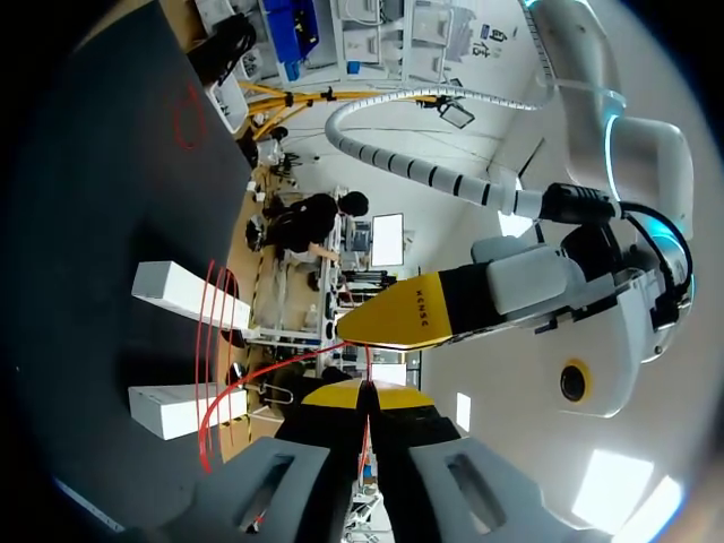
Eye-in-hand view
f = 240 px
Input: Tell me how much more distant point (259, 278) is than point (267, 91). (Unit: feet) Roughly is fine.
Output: 4ft
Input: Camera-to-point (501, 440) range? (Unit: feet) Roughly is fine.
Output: 6ft
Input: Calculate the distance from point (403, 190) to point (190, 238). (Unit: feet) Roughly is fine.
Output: 11ft
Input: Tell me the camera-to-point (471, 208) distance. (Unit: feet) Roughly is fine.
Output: 11ft
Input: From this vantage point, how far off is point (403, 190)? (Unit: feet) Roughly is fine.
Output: 11ft
